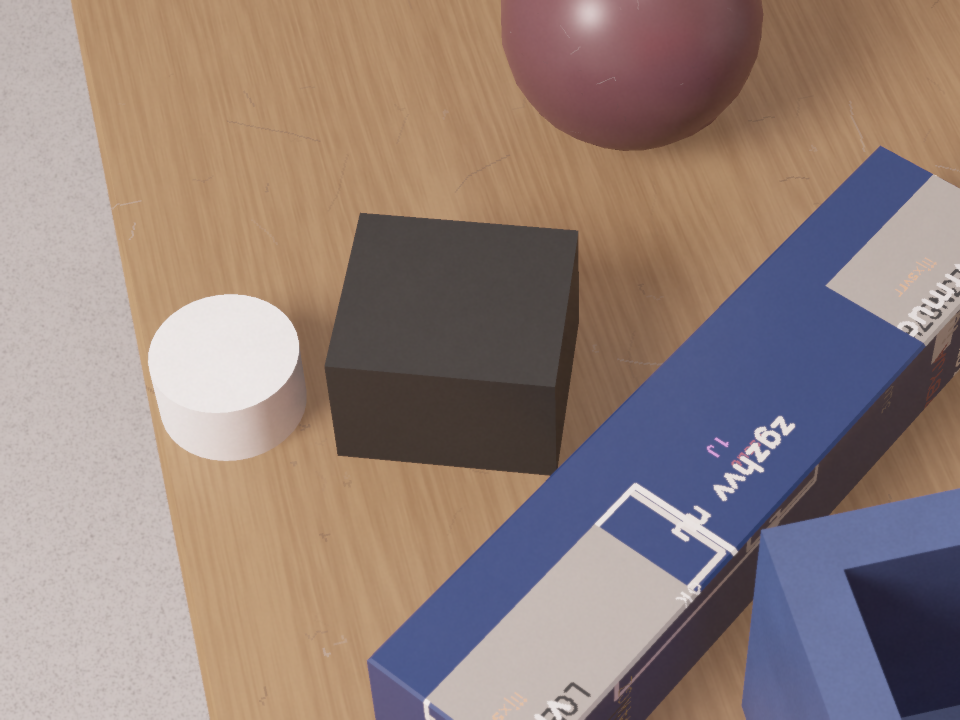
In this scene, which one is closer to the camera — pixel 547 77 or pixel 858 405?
pixel 858 405

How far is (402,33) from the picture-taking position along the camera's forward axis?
2.224 ft

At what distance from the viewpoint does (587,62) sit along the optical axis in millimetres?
595

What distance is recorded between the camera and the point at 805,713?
1.527 ft

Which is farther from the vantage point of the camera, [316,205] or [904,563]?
[316,205]

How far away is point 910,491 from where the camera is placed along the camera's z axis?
1.863 ft

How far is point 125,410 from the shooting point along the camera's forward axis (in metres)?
1.430

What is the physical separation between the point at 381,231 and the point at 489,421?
5.9 cm

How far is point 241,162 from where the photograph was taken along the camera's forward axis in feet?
2.123

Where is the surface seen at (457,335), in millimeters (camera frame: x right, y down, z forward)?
(-6, -6, 556)

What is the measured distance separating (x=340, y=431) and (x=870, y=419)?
0.134 metres

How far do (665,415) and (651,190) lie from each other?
4.35 inches

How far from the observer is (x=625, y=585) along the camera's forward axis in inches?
20.22

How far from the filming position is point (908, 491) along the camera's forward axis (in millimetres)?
568

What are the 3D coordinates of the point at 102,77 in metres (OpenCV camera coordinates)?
(-0.113, -0.085, 0.671)

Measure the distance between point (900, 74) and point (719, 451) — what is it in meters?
0.176
